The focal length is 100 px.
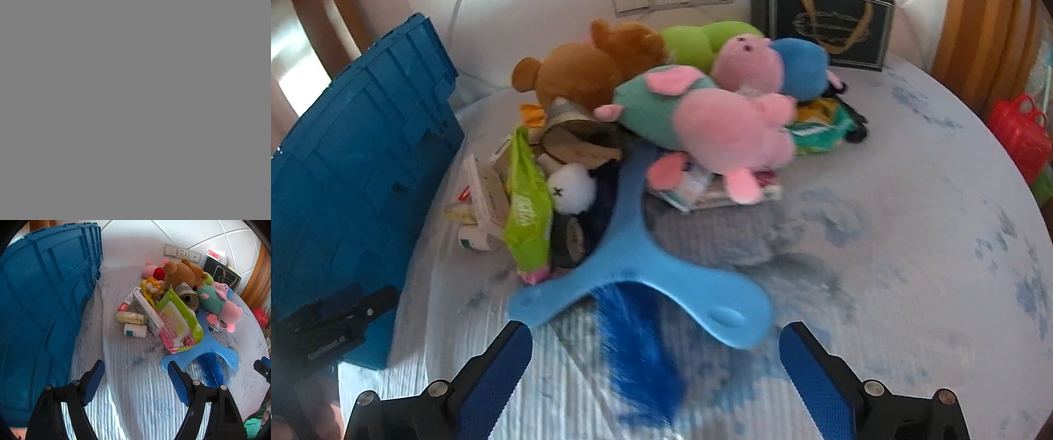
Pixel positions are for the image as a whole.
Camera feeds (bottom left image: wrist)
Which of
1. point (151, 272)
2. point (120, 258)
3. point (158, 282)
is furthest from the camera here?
point (120, 258)

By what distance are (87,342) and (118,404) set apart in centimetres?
19.3

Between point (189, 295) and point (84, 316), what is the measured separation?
0.35 meters

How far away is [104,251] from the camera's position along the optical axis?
0.44 metres

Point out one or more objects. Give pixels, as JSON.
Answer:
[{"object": "blue crate", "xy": [42, 305]}]

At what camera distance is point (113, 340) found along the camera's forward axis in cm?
29.0

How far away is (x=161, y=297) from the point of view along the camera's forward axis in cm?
32.2

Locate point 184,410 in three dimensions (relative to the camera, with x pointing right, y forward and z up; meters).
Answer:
(0.125, 0.188, -0.192)

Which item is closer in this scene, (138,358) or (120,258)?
(138,358)

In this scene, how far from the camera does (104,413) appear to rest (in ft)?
0.61

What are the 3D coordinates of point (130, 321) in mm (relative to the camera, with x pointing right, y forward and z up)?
(-12, 274, 35)

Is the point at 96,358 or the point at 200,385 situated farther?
the point at 96,358

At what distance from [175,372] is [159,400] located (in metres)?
0.17

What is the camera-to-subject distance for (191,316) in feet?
0.69

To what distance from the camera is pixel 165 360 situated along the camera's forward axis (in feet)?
0.84

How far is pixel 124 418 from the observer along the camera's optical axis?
0.18m

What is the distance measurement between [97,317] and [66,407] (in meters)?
0.30

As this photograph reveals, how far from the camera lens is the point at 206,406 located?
0.599ft
